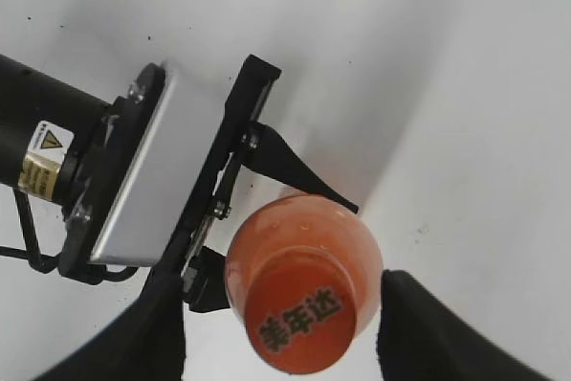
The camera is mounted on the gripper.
<question>Need to know: does aligning with the label near (x=50, y=143) require a leftward move of the jaws? True or false?</question>
<answer>True</answer>
<question>How far past the fingertips, in the pointing direction, is the label near (x=50, y=143) in millimetres? No need to be exact.</question>
<answer>Roughly 105 millimetres</answer>
<question>Depth estimate for the orange cap, please. Measure in millimetres. No need to be exact.</question>
<answer>Roughly 119 millimetres</answer>
<question>In the left-right direction, how far is the orange cap from the fingers in millimetres? No need to be exact.</question>
<answer>Right by 5 millimetres</answer>
<question>camera view, up or down, to get the fingers pointed at the label near (x=50, y=143)</question>
<answer>Up</answer>
